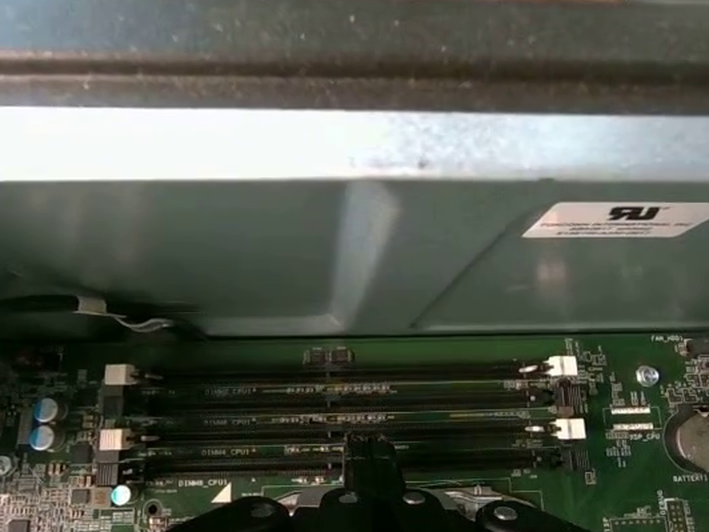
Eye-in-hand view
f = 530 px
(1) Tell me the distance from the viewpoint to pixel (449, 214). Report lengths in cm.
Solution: about 8.6 cm
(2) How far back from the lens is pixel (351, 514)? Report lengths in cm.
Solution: about 10.6 cm
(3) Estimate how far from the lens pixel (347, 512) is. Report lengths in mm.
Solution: about 106 mm
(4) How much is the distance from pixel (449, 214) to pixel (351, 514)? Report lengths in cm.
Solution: about 6.4 cm
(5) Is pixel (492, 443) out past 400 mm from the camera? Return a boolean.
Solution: false
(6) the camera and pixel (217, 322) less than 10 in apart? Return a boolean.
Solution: true
